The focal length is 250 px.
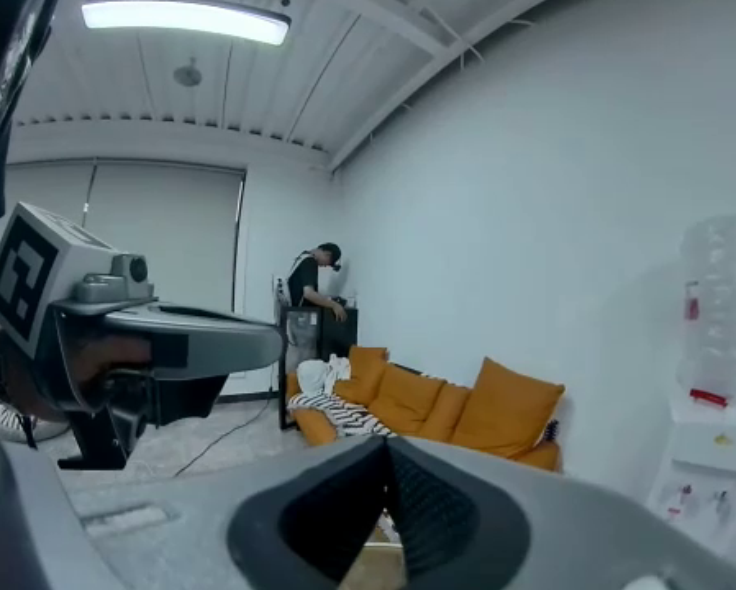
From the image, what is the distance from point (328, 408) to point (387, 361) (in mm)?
628

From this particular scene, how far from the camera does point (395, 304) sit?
199.6cm

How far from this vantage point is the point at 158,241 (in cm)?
234.4

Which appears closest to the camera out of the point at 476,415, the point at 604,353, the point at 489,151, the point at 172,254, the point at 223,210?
the point at 604,353

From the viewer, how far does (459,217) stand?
1.478 m

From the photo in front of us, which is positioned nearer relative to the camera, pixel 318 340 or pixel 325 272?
pixel 318 340

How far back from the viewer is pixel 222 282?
2736 mm

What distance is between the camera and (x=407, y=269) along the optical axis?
1903 millimetres

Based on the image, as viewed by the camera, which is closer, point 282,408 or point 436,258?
point 436,258

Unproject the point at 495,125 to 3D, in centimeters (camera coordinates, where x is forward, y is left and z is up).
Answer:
(123.7, -74.9, 103.2)

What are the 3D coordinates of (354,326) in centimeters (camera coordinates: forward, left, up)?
(254.5, 13.8, -33.2)

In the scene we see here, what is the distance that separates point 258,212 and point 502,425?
308.0cm

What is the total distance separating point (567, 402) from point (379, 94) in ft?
8.972

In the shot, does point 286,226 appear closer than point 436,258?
No

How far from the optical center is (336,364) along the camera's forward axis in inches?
86.33

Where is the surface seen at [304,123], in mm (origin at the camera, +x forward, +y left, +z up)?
(2473, 718, 1928)

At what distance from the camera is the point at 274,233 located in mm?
2872

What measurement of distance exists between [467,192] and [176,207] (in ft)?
9.952

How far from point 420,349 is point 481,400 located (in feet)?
2.159

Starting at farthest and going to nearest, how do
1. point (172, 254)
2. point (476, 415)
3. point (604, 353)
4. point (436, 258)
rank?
point (172, 254) > point (436, 258) > point (476, 415) > point (604, 353)

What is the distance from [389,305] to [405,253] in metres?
0.459

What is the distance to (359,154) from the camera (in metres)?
2.734

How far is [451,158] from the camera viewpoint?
5.079 ft
